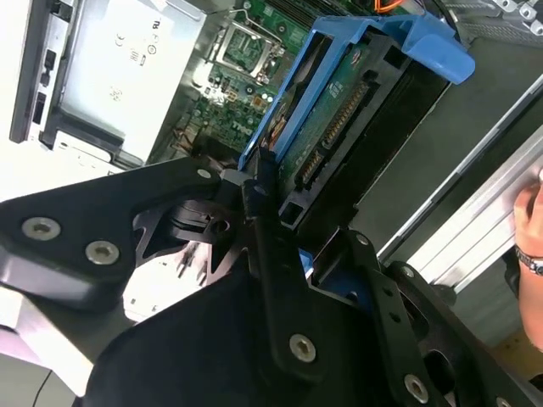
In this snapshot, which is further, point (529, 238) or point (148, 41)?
point (529, 238)

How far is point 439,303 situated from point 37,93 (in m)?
0.292

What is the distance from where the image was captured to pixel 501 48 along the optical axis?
32.3 centimetres

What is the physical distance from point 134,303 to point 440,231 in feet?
1.763

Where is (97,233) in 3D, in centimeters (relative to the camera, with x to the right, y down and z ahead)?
(-3.6, 0.7, 7.1)

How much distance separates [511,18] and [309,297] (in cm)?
30.0

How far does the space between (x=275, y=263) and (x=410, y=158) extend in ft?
1.121

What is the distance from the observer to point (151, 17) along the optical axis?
233 millimetres

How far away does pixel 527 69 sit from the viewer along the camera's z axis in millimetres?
268

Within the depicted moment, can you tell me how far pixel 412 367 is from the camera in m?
0.071

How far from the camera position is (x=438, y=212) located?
0.298 meters

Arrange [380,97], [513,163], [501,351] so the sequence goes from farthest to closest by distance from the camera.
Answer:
[501,351]
[513,163]
[380,97]

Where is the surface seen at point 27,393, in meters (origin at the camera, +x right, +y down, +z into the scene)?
(-0.836, 0.660, 1.149)

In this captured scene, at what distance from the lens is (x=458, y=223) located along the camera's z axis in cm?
51.8

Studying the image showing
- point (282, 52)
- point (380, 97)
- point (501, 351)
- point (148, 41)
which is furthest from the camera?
point (501, 351)

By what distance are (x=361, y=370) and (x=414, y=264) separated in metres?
0.541

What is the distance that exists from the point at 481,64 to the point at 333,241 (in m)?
0.325

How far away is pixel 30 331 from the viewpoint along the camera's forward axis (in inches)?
2.57

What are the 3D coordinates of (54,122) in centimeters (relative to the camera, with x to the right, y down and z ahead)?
(-16.9, -6.3, 26.2)

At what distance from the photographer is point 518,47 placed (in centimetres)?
30.1

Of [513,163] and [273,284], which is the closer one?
[273,284]

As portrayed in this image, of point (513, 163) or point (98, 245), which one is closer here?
point (98, 245)

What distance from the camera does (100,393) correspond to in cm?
5.2
